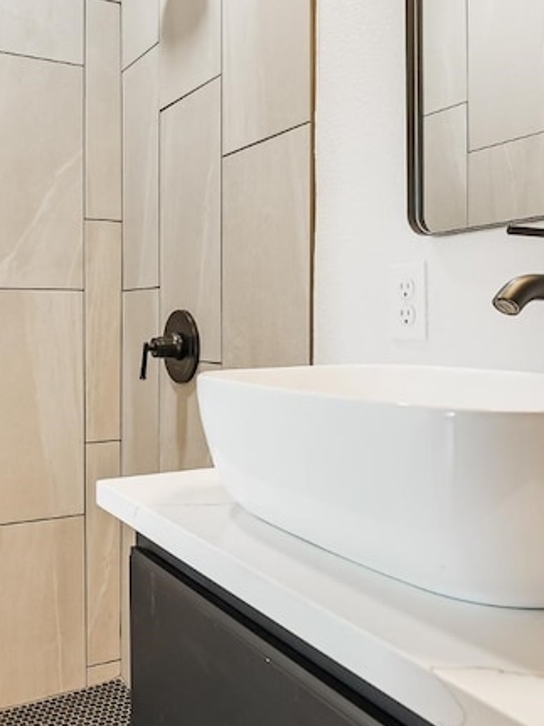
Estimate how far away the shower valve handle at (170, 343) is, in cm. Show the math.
Endpoints: (177, 309), (178, 385)
Physical size ≈ 18.0 cm
Apparent size = √((178 − 177)² + (385 − 309)²) = 76 px
Focal length ≈ 770 px
Depth = focal length × physical size ÷ apparent size = 770 × 18.0 ÷ 76 = 182.4 cm
